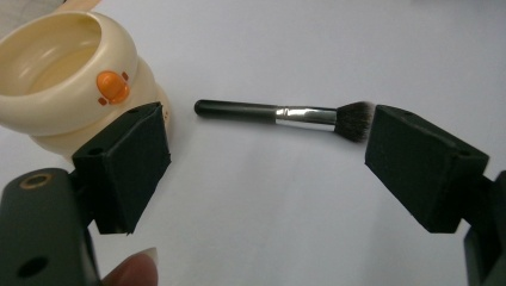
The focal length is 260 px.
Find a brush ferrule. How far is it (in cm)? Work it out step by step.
Location: (316, 118)
Edge pixels: (275, 114), (336, 120)
Span in the image = √((336 - 275)² + (120 - 114)²) = 61 px
Actual span ≈ 5.1 cm
Depth = focal length · actual span / span in the image = 260 · 5.1 / 61 = 21.7 cm
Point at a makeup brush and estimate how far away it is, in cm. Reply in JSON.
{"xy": [346, 119], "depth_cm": 21.2}
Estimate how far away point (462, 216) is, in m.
0.073
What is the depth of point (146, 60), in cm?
30.5
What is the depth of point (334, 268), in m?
0.179
